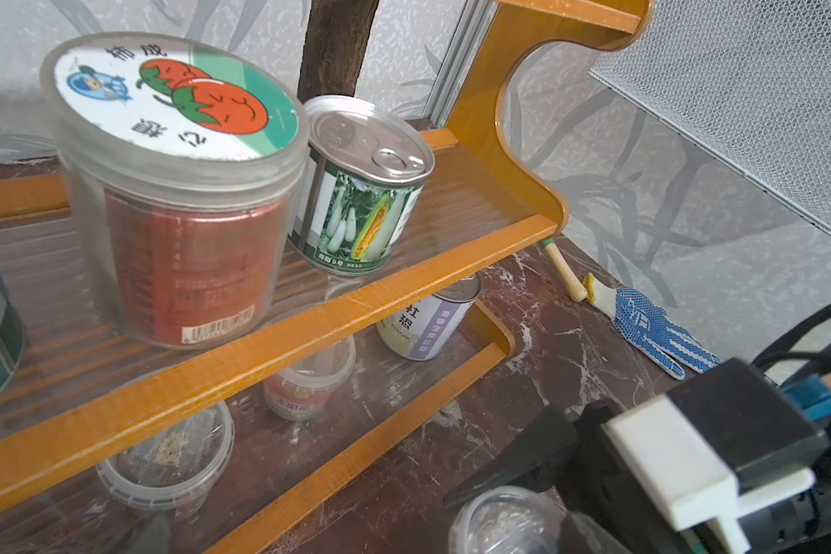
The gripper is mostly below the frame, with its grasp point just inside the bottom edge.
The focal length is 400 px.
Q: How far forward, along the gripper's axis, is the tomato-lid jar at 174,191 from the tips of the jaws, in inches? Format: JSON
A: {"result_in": 2.3}
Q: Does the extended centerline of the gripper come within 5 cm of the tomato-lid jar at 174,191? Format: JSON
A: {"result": false}
